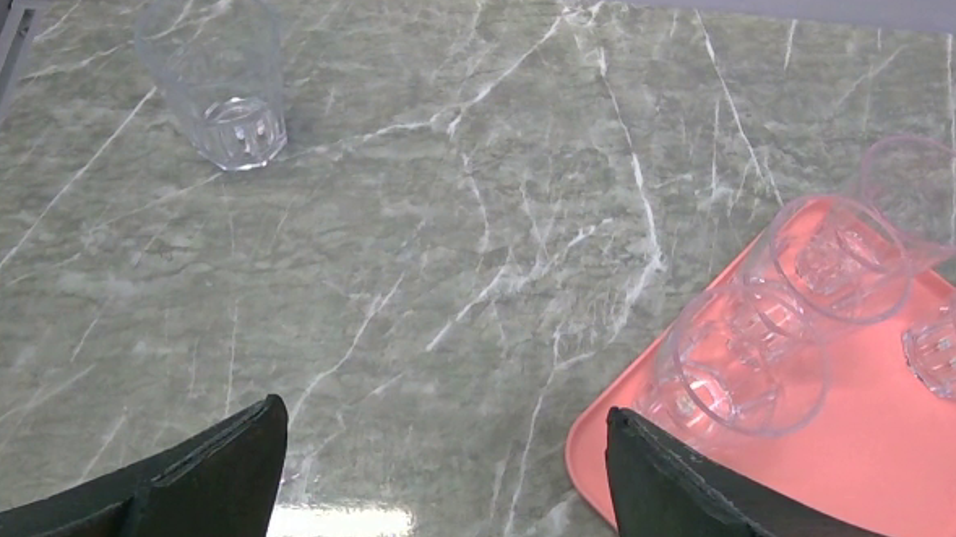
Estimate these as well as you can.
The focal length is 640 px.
1. Given the gripper's current pointing direction, how far ahead of the fingertips is the salmon-pink tray seen at (891, 459)?
Options: 80 millimetres | 122 millimetres
122 millimetres
2. How far do the fingertips need to slide left or right to match up with the salmon-pink tray seen at (891, 459)?
Options: left by 276 millimetres | right by 276 millimetres
right by 276 millimetres
